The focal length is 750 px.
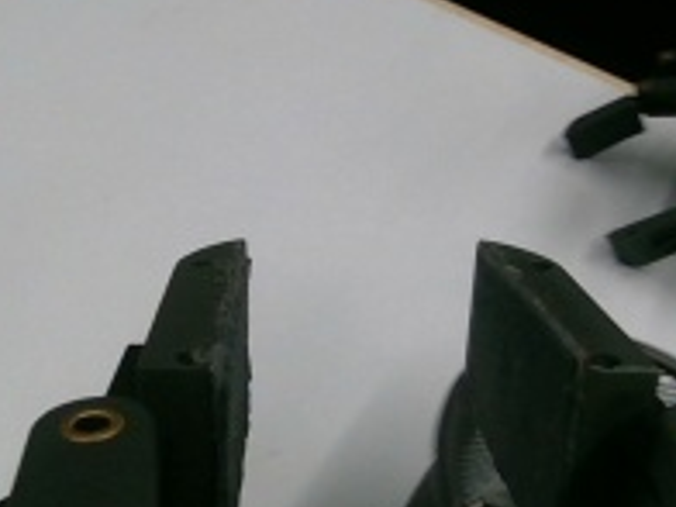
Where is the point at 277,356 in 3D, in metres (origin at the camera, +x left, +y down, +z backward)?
(0.024, 0.041, -0.297)

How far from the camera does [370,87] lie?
43.5cm

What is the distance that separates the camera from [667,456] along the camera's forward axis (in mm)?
70

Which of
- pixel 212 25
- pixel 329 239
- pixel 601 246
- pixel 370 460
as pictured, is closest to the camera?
pixel 370 460

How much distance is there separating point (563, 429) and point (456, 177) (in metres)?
0.325

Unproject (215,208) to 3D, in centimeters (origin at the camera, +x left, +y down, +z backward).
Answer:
(5.7, -2.1, -34.6)

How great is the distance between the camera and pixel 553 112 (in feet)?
1.484

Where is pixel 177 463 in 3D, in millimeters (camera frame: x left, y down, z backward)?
(16, 21, -76)

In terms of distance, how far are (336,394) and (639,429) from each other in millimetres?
220

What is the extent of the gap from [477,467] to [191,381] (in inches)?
4.57

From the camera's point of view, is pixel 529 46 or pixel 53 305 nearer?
pixel 53 305

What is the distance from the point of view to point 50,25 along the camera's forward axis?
41.9 cm

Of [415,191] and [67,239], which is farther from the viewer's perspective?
[415,191]

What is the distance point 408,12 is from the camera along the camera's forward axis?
0.503 meters

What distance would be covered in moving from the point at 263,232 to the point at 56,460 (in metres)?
0.280

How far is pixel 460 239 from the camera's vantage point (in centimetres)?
36.3

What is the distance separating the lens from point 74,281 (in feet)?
0.991

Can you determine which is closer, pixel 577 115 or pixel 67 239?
pixel 67 239

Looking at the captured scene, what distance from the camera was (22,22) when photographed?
1.363ft

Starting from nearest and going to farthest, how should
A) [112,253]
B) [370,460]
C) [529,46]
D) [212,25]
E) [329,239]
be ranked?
[370,460]
[112,253]
[329,239]
[212,25]
[529,46]

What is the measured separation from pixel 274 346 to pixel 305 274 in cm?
4.2

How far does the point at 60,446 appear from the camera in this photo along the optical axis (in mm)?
65

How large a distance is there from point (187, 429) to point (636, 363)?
0.148 feet
